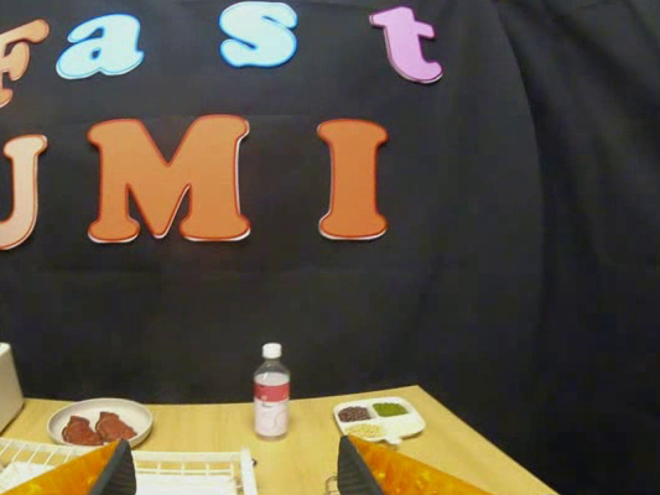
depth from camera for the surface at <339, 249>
The depth is 848 millimeters.
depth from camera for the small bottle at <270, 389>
The depth is 588 millimeters.
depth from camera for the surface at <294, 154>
The depth is 819 millimeters.
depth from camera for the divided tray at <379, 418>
The depth is 662 millimeters.
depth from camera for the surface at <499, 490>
The depth is 441 millimeters.
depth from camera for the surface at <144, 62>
The depth is 741 millimeters.
